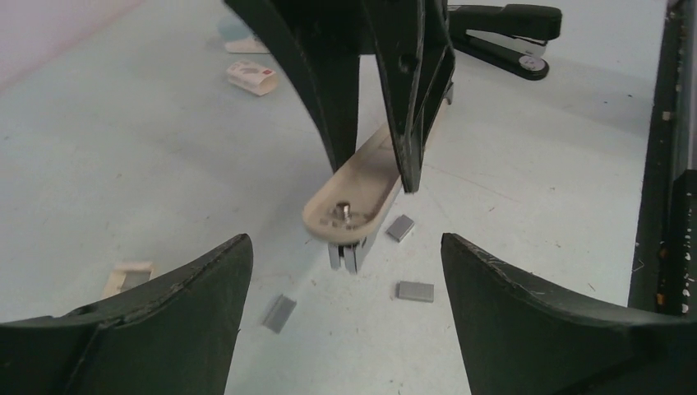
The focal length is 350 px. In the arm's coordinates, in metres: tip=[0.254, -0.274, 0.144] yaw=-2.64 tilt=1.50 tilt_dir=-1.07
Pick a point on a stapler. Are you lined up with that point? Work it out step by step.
Stapler: at (501, 34)
Going straight down, the gripper lands at: (348, 250)
Offset right in the picture ≈ 0.174 m
Offset up in the picture ≈ 0.317 m
Picture right, in the arm's axes = (cos(yaw), sin(yaw)) = (cos(-2.64), sin(-2.64)) = (-0.877, -0.481)
Picture up, in the arm's axes = (-sin(yaw), cos(yaw)) = (0.481, -0.877)
Move = offset right × picture right + offset up × picture up = 0.174 × (-0.877, -0.481) + 0.317 × (0.481, -0.877) = (0.000, -0.362) m
New position = tip + move = (0.254, -0.274) + (0.000, -0.362) = (0.254, -0.636) m
Distance to move = √(0.000² + (-0.362)²) = 0.362 m
Lined up (within 0.02 m)? 0.362 ≥ 0.02, so no
